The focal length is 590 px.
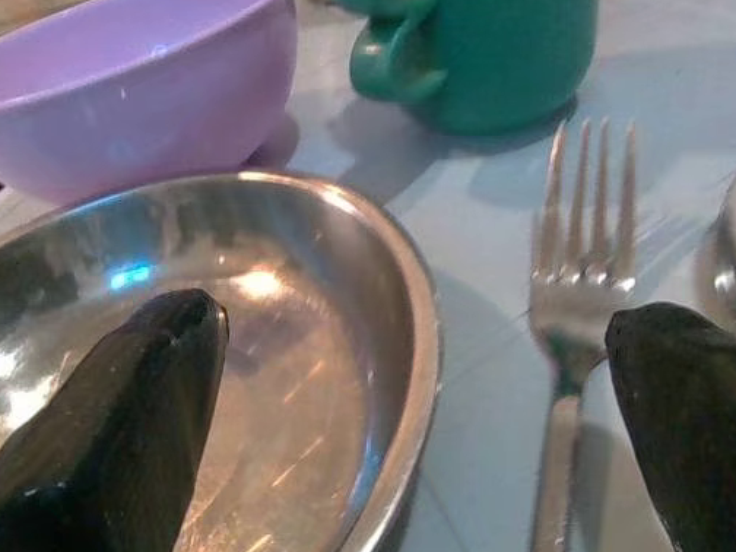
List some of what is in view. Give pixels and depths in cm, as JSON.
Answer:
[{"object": "plate", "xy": [370, 389], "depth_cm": 14.2}]

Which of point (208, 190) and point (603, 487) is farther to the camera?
point (208, 190)

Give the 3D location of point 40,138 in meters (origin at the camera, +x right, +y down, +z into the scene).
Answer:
(-0.100, -0.042, 0.180)

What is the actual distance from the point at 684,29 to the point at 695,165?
0.361 ft

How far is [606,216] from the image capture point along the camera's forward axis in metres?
0.161

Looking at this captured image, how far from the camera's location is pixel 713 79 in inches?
8.89

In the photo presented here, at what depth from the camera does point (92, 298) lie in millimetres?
189

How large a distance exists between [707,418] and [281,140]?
223mm

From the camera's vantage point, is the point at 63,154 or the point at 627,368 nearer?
the point at 627,368

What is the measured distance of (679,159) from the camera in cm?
19.2

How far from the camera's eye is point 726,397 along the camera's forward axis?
0.069m

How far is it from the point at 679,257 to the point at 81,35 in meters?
0.264

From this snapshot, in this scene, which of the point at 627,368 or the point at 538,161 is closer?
the point at 627,368

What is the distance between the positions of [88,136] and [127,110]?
0.051 feet

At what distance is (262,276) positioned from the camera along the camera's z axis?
7.04 inches

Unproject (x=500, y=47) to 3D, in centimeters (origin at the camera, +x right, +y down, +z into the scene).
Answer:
(4.1, -7.2, 18.9)

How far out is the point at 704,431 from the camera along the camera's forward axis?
0.238ft

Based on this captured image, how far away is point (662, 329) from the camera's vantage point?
0.283ft
